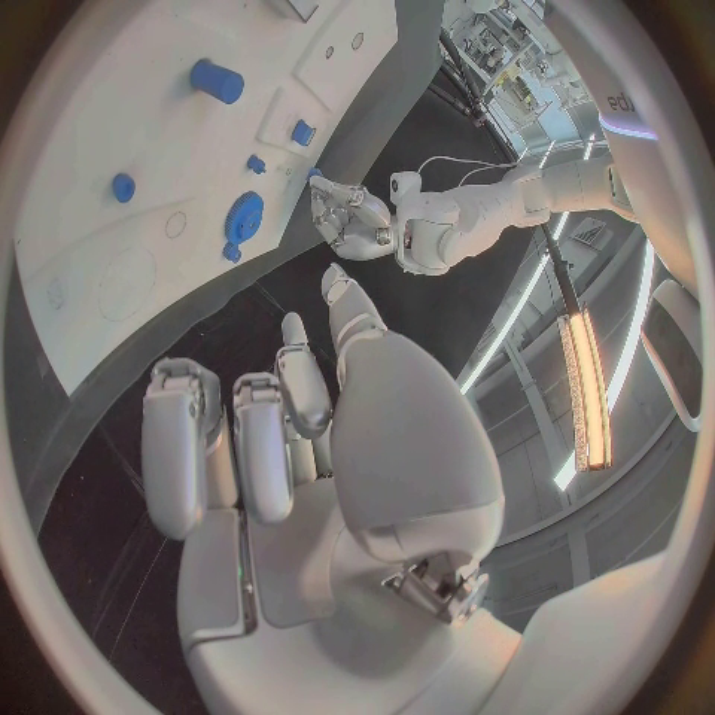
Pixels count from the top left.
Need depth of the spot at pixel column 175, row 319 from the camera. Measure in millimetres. It's about 205 millimetres away.
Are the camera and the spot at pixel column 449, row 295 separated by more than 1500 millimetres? nope
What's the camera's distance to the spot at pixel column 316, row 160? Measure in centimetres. About 28.4 centimetres from the camera.
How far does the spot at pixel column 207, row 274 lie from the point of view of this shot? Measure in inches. Roughly 8.9 inches.
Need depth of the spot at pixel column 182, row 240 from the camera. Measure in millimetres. The camera is 148 millimetres from the spot at pixel column 182, row 240.
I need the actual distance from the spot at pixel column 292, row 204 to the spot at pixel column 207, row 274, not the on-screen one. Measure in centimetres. I get 19.2 centimetres.
